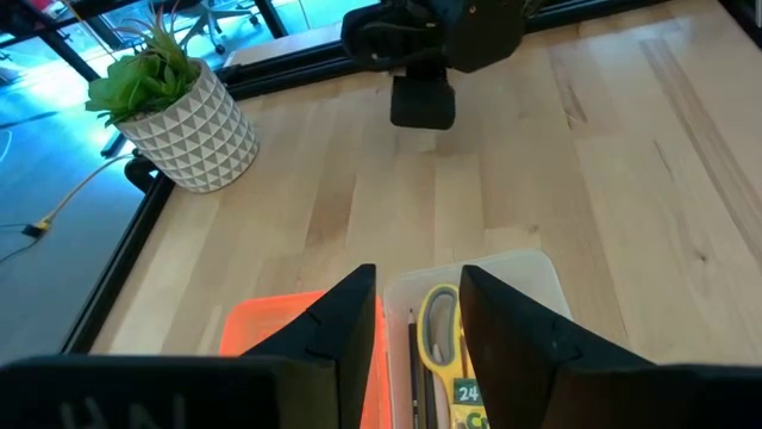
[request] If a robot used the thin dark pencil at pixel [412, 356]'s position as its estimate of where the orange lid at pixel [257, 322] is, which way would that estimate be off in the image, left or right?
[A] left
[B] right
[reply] [B] right
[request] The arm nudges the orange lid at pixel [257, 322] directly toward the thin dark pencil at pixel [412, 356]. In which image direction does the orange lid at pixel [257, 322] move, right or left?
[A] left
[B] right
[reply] [B] right
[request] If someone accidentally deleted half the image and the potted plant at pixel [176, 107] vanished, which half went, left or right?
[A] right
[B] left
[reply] [B] left
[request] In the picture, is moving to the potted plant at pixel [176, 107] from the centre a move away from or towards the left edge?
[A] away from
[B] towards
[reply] [B] towards
